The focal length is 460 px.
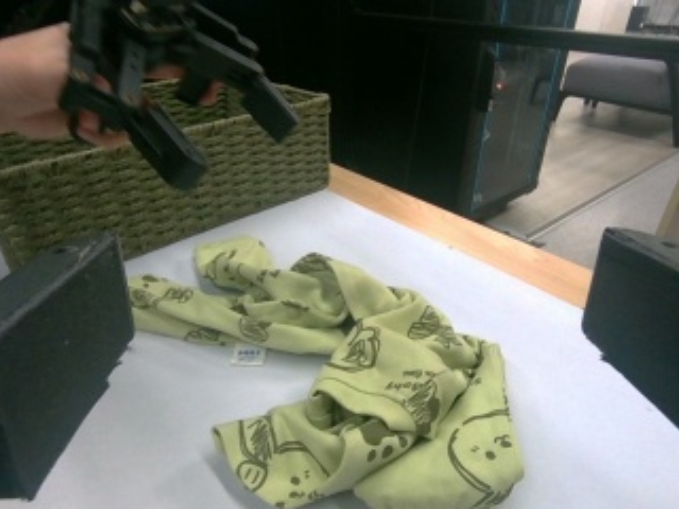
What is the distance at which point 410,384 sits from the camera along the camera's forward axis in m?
0.26

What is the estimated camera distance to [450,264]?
47.2 cm

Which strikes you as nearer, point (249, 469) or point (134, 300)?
point (249, 469)

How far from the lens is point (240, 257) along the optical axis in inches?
17.09

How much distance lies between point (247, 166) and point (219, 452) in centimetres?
33.9

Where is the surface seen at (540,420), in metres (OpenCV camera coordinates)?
(0.131, 0.109, 0.305)

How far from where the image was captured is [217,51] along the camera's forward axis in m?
0.28

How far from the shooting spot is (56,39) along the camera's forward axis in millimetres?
270

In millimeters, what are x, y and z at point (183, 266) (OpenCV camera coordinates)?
(-158, 12, 461)

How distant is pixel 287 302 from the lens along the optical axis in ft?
1.14

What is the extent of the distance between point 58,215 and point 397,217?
1.244ft

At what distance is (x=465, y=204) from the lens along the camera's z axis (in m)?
1.66

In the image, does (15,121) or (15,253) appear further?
(15,253)

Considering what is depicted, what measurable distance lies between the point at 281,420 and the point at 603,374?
23.6 cm

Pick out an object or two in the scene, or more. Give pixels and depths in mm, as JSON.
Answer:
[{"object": "cloth", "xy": [402, 367], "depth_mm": 273}]

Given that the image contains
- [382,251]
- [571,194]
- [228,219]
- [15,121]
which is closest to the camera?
[15,121]

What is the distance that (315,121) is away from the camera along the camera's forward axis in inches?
22.26

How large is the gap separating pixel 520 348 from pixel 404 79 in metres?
1.20
